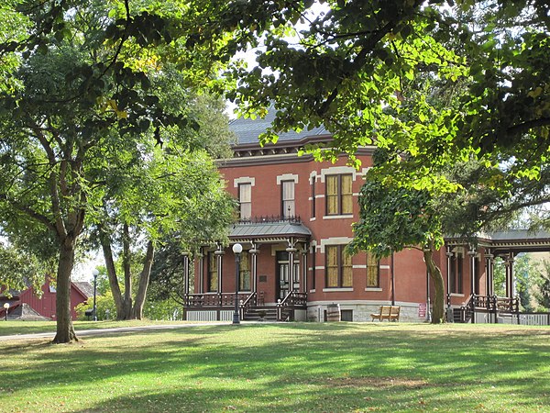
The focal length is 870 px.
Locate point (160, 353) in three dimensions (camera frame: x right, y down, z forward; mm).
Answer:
(-2728, 3516, 20734)

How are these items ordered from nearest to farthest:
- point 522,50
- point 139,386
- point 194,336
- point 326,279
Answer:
1. point 522,50
2. point 139,386
3. point 194,336
4. point 326,279

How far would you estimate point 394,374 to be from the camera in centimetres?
1609

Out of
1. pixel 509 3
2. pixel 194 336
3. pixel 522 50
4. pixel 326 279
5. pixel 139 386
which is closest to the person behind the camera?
pixel 509 3

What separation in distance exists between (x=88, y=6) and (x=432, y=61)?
1002cm

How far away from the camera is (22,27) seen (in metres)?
19.5

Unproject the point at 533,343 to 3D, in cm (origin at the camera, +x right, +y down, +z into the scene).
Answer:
(682, 361, 2286)

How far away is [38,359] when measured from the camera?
19.7 meters

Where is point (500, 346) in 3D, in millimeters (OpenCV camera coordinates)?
(5666, 3520, 21844)

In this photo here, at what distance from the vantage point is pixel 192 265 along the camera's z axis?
53531mm

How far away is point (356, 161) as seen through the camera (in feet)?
46.1

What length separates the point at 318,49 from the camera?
12.9 metres

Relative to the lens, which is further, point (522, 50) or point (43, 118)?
point (43, 118)

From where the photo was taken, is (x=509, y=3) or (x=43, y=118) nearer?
(x=509, y=3)

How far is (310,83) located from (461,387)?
674 centimetres

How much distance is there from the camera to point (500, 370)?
16.5 metres

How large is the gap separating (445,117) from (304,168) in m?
33.4

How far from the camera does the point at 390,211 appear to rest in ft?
106

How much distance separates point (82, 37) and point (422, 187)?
11411 millimetres

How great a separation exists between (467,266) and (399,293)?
638cm

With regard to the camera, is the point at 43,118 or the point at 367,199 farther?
the point at 367,199

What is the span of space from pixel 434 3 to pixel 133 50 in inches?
211

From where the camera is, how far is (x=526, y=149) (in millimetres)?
12320
